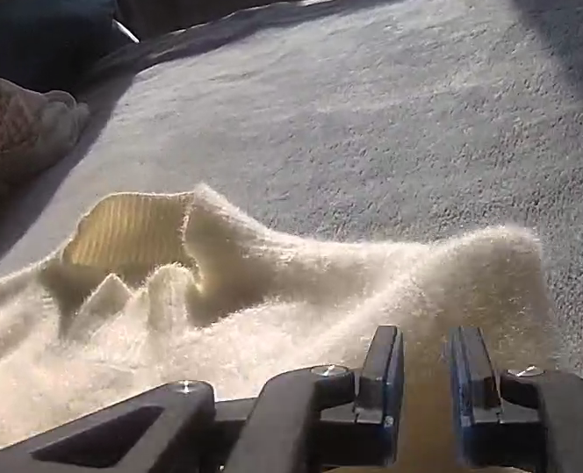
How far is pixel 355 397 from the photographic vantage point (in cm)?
10.1

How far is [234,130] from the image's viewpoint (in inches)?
19.87

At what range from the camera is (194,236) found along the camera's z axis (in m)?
0.306

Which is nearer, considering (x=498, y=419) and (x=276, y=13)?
(x=498, y=419)

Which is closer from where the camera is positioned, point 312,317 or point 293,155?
point 312,317

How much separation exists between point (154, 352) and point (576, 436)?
0.740 feet

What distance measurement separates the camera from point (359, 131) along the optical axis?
1.376 feet

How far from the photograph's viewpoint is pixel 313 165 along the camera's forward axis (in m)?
0.402

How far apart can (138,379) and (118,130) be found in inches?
17.00

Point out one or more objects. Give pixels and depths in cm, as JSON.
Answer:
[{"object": "sweater", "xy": [258, 311], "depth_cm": 27.6}, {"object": "collar", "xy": [137, 232], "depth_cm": 34.5}]

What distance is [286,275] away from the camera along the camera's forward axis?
28.2 cm

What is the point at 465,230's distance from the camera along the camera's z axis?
0.924 ft

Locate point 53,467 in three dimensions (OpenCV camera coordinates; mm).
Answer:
(-29, 27, 72)

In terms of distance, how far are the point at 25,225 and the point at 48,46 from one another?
457 millimetres

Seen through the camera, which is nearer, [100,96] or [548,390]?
[548,390]

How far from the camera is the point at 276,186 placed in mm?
395

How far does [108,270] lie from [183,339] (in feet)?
0.282

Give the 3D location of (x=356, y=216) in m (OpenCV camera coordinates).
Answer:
(0.032, -0.010, 0.330)
